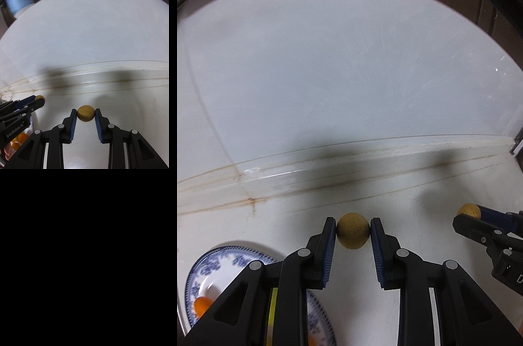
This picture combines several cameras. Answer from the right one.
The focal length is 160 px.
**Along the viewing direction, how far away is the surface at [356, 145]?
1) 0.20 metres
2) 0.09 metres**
1

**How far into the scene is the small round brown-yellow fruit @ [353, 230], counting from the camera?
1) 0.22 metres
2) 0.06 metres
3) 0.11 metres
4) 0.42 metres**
3

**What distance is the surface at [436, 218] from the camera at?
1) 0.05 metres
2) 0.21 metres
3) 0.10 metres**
2

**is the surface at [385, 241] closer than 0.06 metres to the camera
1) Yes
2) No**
2

